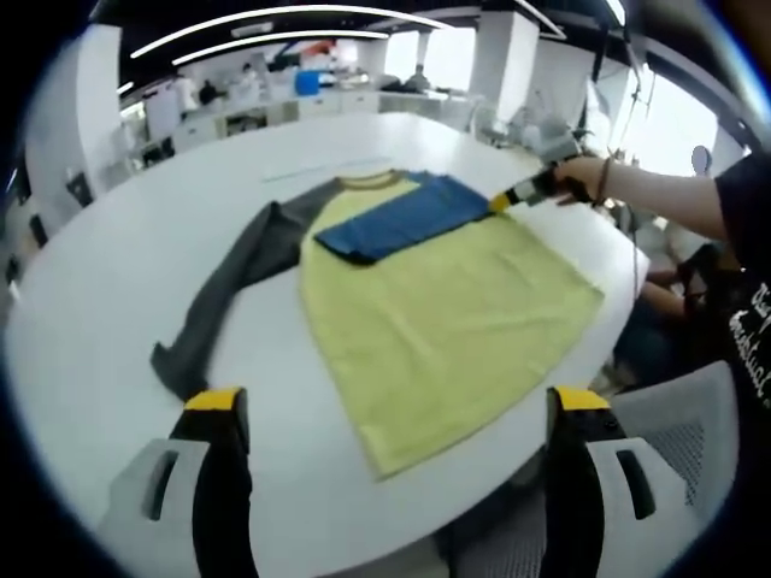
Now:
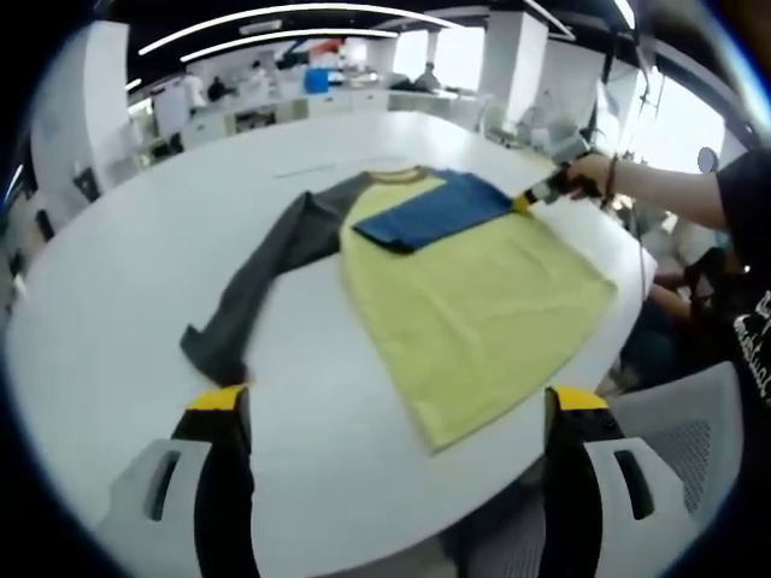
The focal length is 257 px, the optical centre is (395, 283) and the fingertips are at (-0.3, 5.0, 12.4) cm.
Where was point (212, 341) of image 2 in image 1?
[179, 358]
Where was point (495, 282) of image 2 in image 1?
[469, 290]
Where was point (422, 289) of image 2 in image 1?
[379, 303]
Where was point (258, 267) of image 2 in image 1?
[218, 284]
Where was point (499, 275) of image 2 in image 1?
[470, 285]
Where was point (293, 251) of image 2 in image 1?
[253, 265]
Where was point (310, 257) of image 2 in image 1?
[273, 269]
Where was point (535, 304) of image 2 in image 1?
[513, 313]
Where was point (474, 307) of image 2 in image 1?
[438, 322]
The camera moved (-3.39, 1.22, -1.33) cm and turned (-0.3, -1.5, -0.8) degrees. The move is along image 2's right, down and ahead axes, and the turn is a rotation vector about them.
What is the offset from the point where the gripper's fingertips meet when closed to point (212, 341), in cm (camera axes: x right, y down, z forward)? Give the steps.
In image 1: (179, 358)
Lens distortion: too large to triangulate
Depth: about 19.3 cm
Right of the camera: about -17.3 cm
Down from the camera: about 5.5 cm
Offset = (right, down, depth) - fingertips = (-17.3, 5.5, 19.3) - (-0.3, 5.0, 12.4) = (-17.0, 0.5, 6.9) cm
Would the fingertips close on that exact spot? no
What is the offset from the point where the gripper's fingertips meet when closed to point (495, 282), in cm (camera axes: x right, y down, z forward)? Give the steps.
In image 1: (469, 290)
Lens distortion: too large to triangulate
Depth: about 28.3 cm
Right of the camera: about 11.6 cm
Down from the camera: about -0.1 cm
Offset = (right, down, depth) - fingertips = (11.6, -0.1, 28.3) - (-0.3, 5.0, 12.4) = (11.9, -5.1, 15.9) cm
Would the fingertips close on that exact spot? no
